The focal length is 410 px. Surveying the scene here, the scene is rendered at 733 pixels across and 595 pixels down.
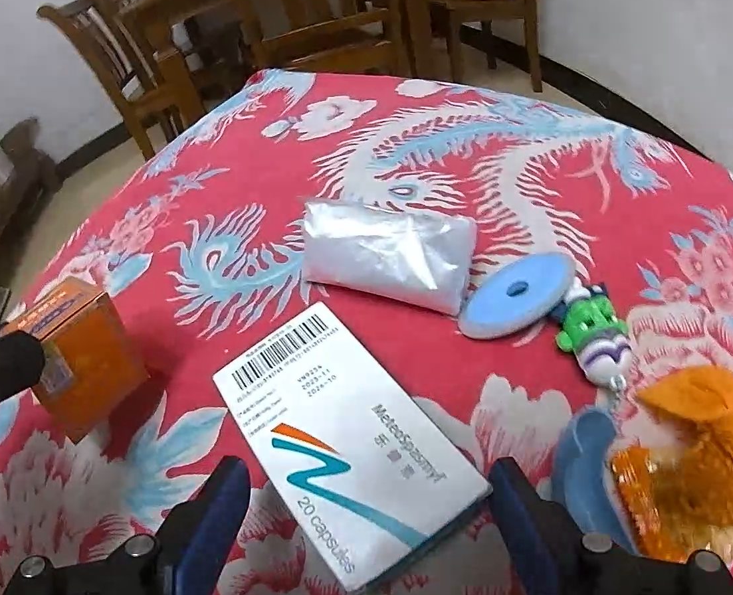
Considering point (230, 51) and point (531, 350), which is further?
point (230, 51)

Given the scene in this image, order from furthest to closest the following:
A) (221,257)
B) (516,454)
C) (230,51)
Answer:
1. (230,51)
2. (221,257)
3. (516,454)

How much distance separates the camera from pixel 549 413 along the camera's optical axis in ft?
0.415

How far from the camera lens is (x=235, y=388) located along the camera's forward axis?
5.22 inches

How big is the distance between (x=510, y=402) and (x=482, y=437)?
17 millimetres

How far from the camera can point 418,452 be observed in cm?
10.8

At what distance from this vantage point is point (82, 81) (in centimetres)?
168.3

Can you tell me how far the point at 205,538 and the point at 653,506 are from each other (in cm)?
12.6

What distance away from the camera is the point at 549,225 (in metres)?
0.184

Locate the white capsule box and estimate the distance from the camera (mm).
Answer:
[350, 448], 112 mm

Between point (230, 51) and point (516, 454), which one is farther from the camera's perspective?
point (230, 51)

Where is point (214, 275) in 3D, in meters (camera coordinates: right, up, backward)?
(-0.078, 0.013, -0.201)

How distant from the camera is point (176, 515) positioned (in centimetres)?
7.7

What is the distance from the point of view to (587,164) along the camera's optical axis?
213 mm

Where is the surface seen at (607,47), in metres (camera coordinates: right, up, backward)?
(0.848, 0.952, -1.089)

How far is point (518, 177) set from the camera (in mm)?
210

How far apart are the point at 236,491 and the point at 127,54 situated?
1.727 metres

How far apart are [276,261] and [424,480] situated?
0.132 m
